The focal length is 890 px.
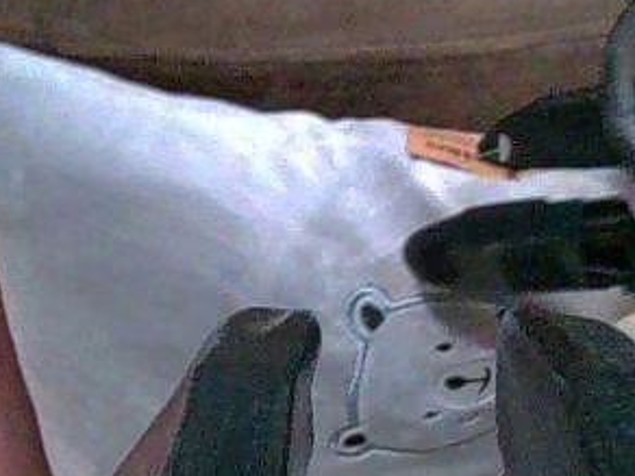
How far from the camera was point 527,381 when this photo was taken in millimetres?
90

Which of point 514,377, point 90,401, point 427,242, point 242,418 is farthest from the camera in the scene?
point 90,401

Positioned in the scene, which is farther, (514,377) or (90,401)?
(90,401)

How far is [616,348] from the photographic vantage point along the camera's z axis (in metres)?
0.082

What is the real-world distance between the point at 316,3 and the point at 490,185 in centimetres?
11.4

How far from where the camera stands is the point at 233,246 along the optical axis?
0.301 metres

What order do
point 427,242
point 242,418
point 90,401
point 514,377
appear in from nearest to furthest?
point 242,418 < point 514,377 < point 427,242 < point 90,401

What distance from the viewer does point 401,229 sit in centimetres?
30.1

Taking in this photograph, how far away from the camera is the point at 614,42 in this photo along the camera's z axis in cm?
21.1

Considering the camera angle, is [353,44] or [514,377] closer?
[514,377]

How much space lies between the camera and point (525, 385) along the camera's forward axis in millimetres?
91

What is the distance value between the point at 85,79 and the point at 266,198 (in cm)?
7.6

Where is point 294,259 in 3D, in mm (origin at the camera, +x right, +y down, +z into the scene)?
(-7, 8, 301)

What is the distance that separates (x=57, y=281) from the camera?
0.324 m

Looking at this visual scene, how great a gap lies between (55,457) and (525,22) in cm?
27.2

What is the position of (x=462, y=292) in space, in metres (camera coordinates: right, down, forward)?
(0.047, 0.018, 0.284)

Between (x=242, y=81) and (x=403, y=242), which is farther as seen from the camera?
(x=242, y=81)

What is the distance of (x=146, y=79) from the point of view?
1.245 ft

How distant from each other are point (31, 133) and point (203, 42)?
9.3 cm

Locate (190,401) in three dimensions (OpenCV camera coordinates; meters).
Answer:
(-0.011, 0.014, 0.076)

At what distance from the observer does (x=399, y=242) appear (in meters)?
0.300

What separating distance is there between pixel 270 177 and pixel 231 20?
0.095 meters
